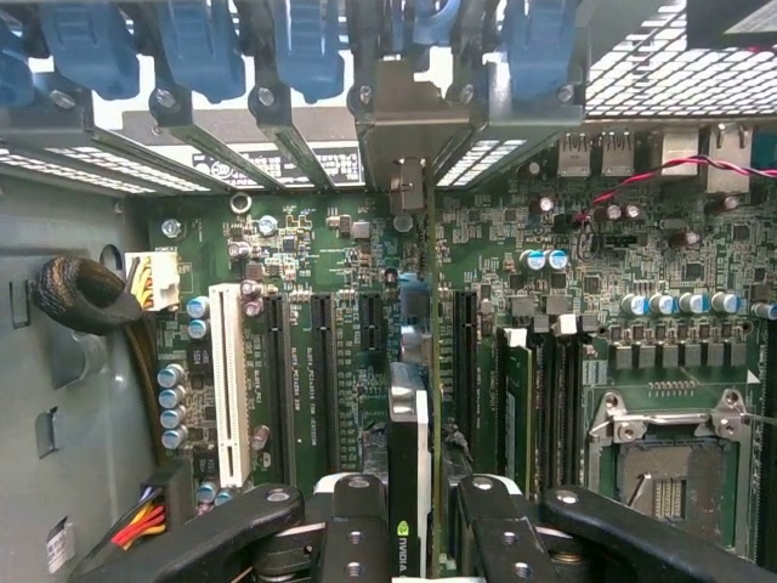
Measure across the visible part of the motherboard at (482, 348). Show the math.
Real size ≈ 27.5 cm
Edge pixels: (158, 323), (765, 370)
Size in the image = √((765 − 158)² + (370 − 323)²) = 609 px
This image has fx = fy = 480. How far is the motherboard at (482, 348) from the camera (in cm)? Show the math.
Distance from the camera = focal length × real size / size in the image = 480 × 27.5 / 609 = 21.7 cm
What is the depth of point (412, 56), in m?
0.096
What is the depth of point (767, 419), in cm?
20.3
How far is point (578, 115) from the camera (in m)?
0.098
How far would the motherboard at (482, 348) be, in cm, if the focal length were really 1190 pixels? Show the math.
Distance from the camera = focal length × real size / size in the image = 1190 × 27.5 / 609 = 53.7 cm
